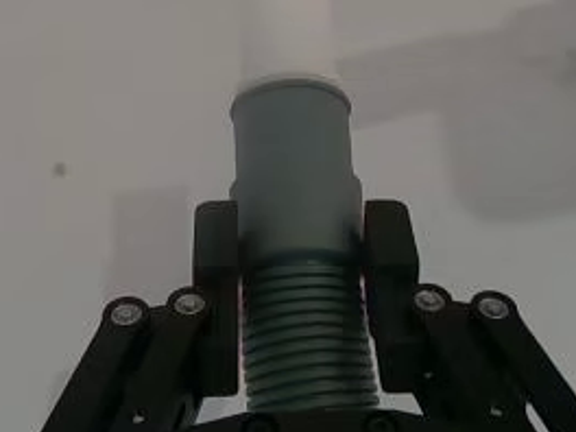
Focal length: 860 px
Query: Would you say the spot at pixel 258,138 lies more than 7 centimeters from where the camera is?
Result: Yes.
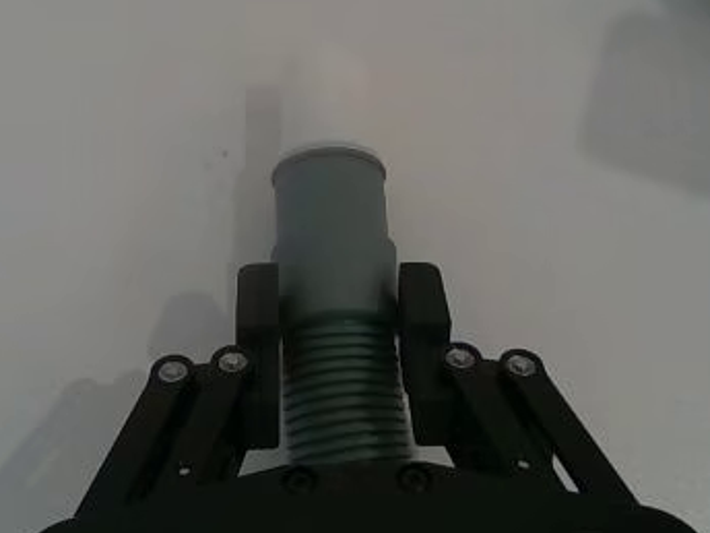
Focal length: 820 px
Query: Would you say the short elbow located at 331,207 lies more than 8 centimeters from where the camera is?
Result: Yes.
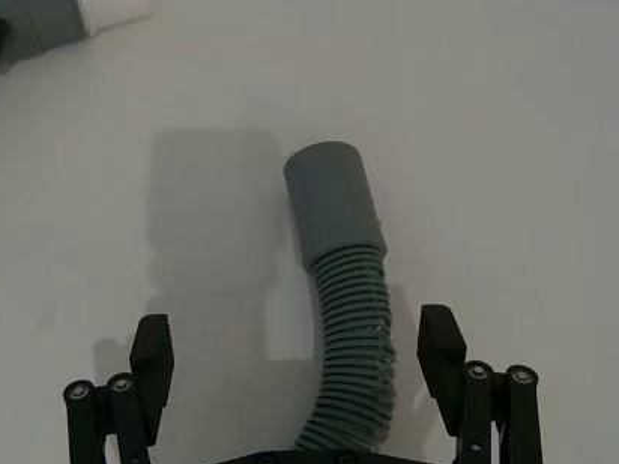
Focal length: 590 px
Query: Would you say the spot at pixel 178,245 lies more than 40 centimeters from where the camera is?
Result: No.
